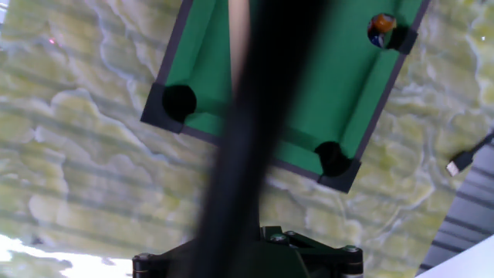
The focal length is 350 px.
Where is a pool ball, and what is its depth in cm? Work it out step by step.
Position in the image: (383, 20)
Opposite edges: (374, 18), (394, 28)
Size in pixels = sqrt((394 - 374)^2 + (28 - 18)^2) = 22 px
Real size: about 2.3 cm
Distance from the camera = focal length * real size / size in pixels = 350 * 2.3 / 22 = 36.6 cm
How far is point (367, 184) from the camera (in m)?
0.461
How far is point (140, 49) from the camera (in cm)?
38.0
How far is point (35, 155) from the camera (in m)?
0.389
